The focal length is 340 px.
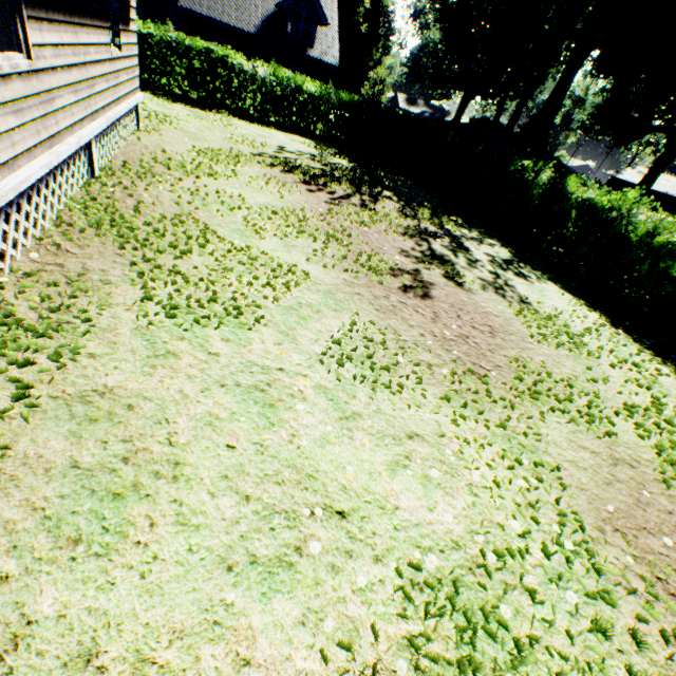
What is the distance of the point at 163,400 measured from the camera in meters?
3.02

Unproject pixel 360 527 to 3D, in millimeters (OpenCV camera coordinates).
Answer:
(178, 1486, 2648)

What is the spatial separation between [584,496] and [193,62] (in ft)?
72.8

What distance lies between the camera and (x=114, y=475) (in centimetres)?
244

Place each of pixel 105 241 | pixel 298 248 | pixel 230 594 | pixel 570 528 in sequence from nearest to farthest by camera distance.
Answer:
pixel 230 594, pixel 570 528, pixel 105 241, pixel 298 248

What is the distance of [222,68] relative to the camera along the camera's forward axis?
51.7 feet

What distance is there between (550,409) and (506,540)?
2.17 meters

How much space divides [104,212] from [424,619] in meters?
6.45

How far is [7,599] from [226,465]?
132 centimetres

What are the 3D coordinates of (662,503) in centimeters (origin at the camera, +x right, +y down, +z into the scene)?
(347, 177, 361)

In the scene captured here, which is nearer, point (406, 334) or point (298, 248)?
point (406, 334)

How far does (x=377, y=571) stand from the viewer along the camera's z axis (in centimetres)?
243

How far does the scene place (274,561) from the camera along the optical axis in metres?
2.29

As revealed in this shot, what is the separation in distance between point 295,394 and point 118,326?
1996 mm

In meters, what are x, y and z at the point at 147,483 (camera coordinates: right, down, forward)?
(-1.39, 1.06, 2.46)

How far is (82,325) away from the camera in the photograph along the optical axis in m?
3.47

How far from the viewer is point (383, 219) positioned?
367 inches

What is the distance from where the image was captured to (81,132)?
5375mm

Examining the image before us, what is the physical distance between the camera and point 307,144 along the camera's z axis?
15547 mm

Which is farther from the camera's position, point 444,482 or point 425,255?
point 425,255

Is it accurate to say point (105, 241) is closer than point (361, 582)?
No

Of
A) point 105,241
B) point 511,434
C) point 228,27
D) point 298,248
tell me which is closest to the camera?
point 511,434

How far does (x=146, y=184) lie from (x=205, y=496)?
6.53m
